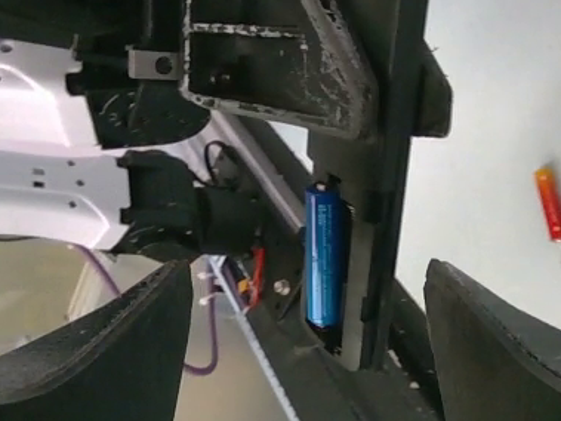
- Would the claim 'the blue battery @ (324, 266) sits to the left of the red-orange battery @ (545, 175) from the camera's view' be a mistake?
= no
- If the blue battery @ (324, 266) and the red-orange battery @ (545, 175) were packed in a box in reverse order from how the photo shows them, which side would the red-orange battery @ (545, 175) be on, right or left?
= left
